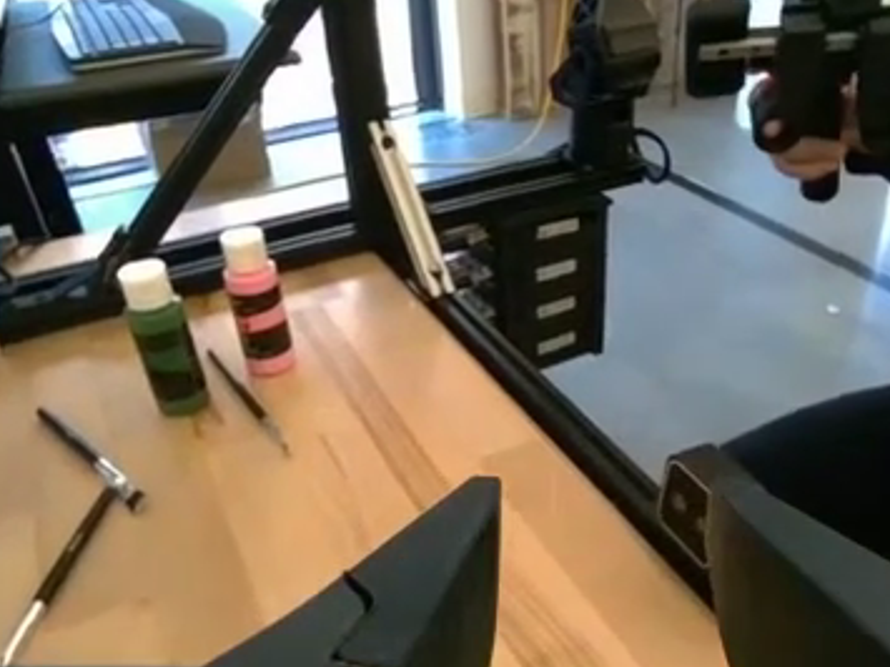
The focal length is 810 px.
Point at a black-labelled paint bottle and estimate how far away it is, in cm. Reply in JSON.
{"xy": [159, 324], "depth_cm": 48.9}
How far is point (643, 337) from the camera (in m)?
2.260
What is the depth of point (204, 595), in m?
0.403
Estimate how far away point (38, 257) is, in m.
0.713
